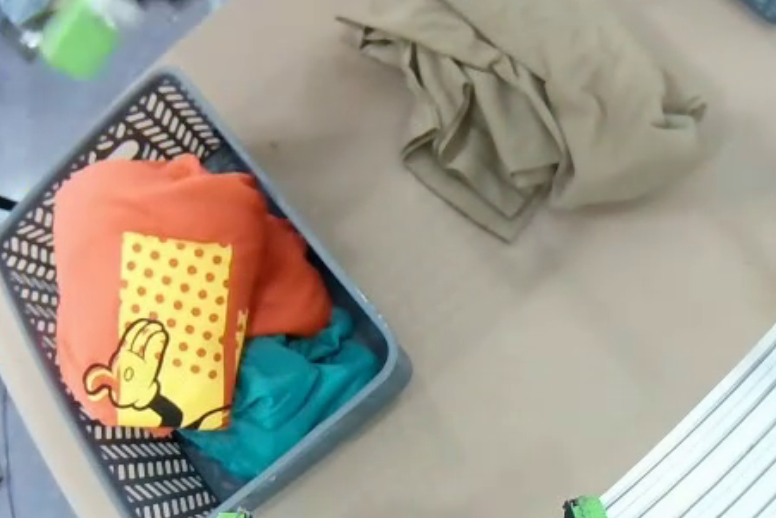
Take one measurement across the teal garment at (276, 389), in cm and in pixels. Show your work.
True size ≈ 15.7 cm
Opposite edges: (201, 452), (355, 325)
Apparent size = √((355 - 201)² + (452 - 325)²) = 200 px
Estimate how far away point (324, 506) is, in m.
0.489
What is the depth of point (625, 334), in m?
0.459
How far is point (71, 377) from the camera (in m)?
0.404
